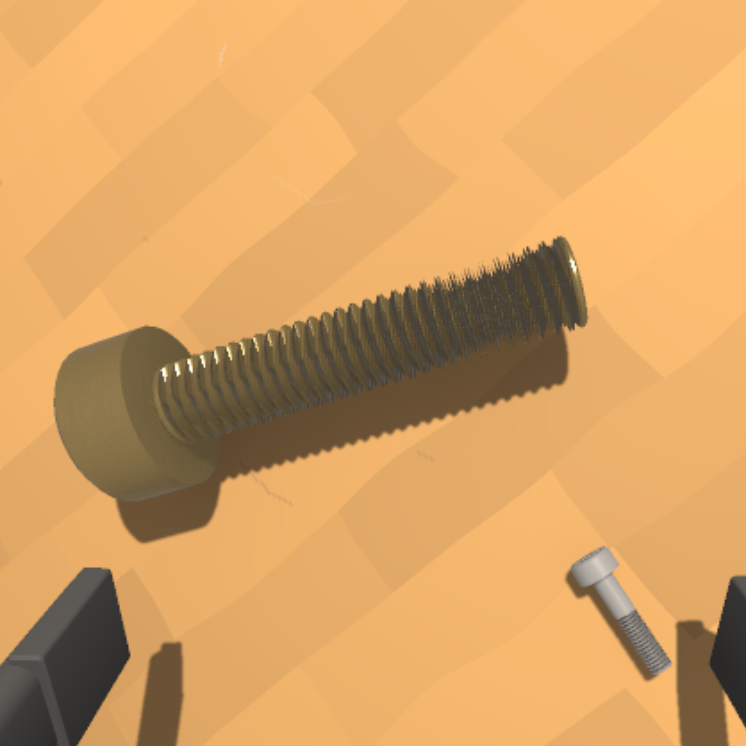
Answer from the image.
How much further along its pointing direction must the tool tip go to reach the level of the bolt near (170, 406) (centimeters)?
~3.4cm
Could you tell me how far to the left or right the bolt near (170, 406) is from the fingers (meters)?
left: 0.054m
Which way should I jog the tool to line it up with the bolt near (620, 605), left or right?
right
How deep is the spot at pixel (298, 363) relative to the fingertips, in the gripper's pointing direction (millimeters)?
~33mm
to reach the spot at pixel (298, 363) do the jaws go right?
no
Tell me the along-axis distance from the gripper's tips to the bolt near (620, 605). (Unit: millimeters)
~15mm
